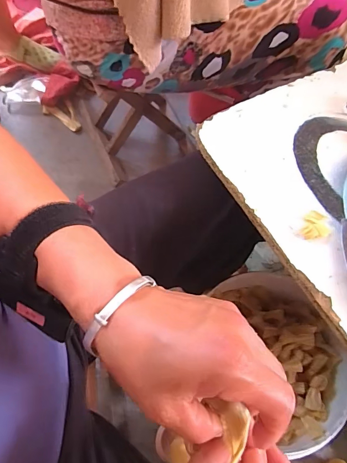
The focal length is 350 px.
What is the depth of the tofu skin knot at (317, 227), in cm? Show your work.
Opposite edges: (299, 230), (331, 230)
Real size ≈ 3.1 cm
Apparent size = 331 - 299 = 32 px
Depth = focal length · real size / apparent size = 350 · 3.1 / 32 = 33.9 cm
